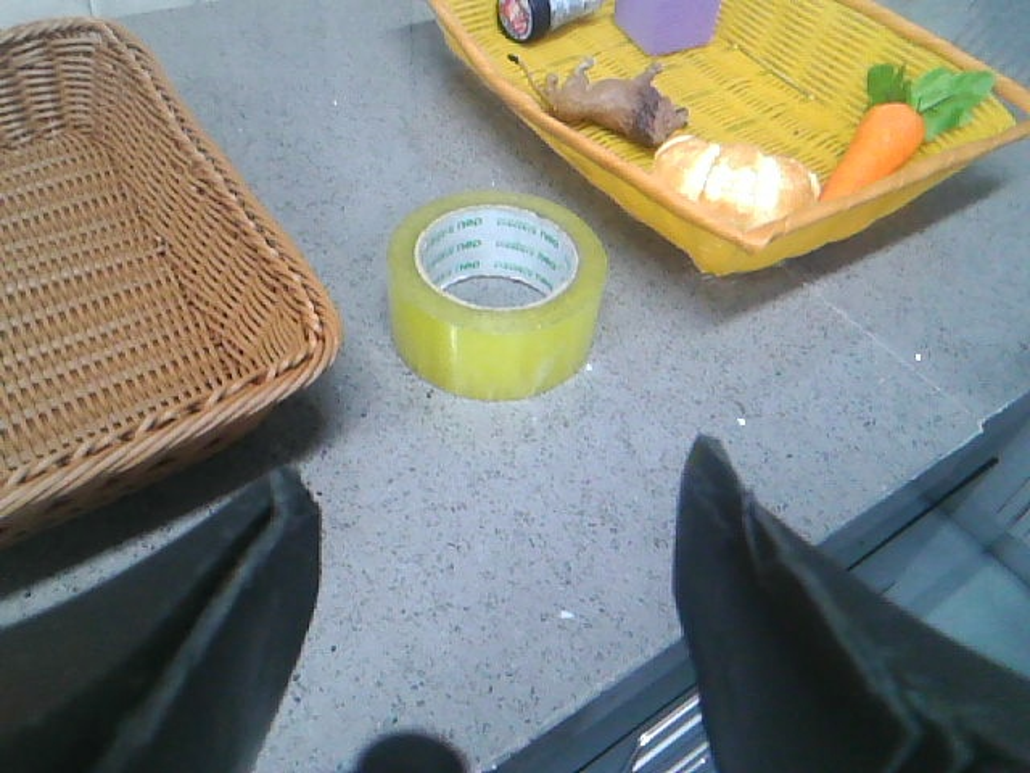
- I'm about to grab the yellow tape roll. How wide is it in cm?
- To fit around the yellow tape roll, the fingers should spread 10.1 centimetres.
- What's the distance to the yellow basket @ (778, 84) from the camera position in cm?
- Measured from the camera, the yellow basket @ (778, 84) is 62.1 centimetres away.
